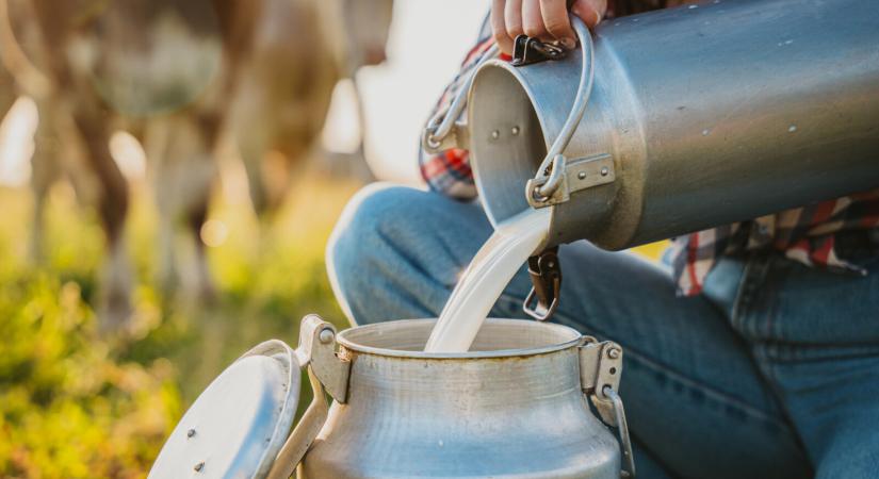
Input: Find the real distance, not the image one, between the milk can rim at x=461, y=354 and the surface at x=758, y=40.
A: 0.51 m B: 0.32 m C: 0.20 m D: 0.13 m
Output: B
Input: What's the depth of the milk can clasp at x=543, y=285 in this frame?
A: 0.66 m B: 1.27 m C: 2.45 m D: 4.73 m
Output: B
Input: Does the metal latch at x=569, y=179 lie beyond 0.7 m of the camera?
A: Yes B: No
Output: A
Input: From this vantage point, how far off is the milk can rim at x=461, y=354?
A: 1.12 m B: 0.49 m C: 0.32 m D: 0.74 m
Output: A
Input: How far away does the surface at x=866, y=400 sit from the point where this was shot?
A: 1.32 m B: 0.64 m
Output: A
Input: the camera and the surface at x=758, y=40 more than 2 m apart?
A: No B: Yes
Output: A
Input: i need the depth for the surface at x=603, y=82
A: 1.20 m B: 1.69 m C: 0.60 m D: 0.85 m
Output: A
